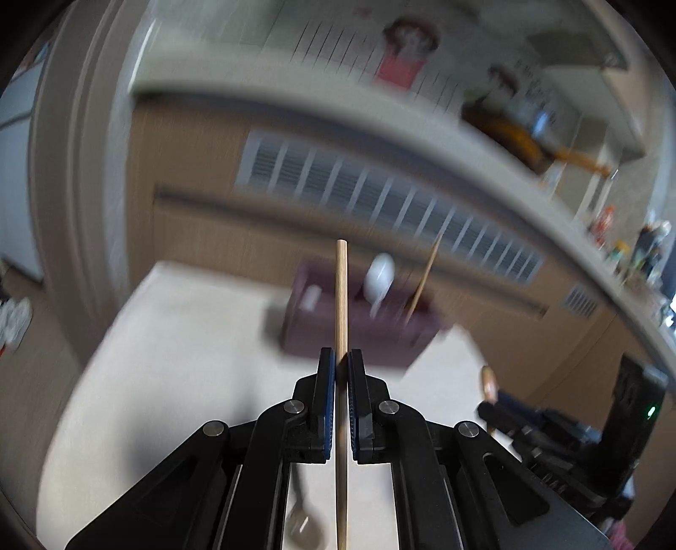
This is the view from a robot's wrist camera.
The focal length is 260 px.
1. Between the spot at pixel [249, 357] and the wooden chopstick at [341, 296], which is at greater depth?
The spot at pixel [249, 357]
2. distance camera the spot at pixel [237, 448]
0.061 m
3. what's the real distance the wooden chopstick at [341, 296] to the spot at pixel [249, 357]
0.216 m
